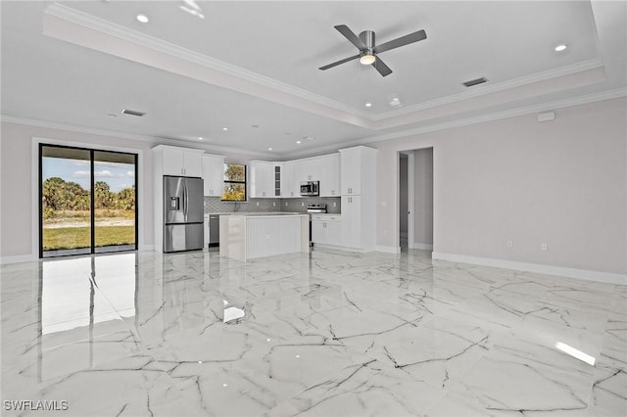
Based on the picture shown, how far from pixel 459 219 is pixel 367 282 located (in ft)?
8.75

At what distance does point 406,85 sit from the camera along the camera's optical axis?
4.75 m

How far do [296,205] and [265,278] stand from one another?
5.18 meters

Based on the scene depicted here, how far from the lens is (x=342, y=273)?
4.98 m

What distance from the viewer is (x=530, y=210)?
5.10 m

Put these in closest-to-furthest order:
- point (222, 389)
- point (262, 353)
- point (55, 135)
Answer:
point (222, 389), point (262, 353), point (55, 135)

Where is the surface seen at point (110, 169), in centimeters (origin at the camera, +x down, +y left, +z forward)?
(-87, 458, 709)

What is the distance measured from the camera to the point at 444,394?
181 cm

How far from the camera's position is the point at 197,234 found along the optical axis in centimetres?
751

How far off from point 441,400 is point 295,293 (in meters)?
2.28

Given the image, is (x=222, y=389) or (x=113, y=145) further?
(x=113, y=145)

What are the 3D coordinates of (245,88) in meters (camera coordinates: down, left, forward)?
(-1.68, 0.95, 4.40)

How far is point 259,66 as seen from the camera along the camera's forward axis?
13.5 ft

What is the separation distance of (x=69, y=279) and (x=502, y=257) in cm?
681

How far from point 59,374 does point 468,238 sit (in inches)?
233

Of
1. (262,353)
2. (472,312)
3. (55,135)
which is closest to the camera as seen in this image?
(262,353)

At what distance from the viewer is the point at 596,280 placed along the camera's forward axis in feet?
14.7

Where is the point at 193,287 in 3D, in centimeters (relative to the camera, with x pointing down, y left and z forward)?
(103, 157, 411)

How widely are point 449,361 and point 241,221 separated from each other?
4.62 meters

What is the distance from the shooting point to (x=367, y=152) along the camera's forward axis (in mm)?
7289

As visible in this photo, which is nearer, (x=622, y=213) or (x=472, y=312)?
(x=472, y=312)

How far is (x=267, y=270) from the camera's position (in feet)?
16.7
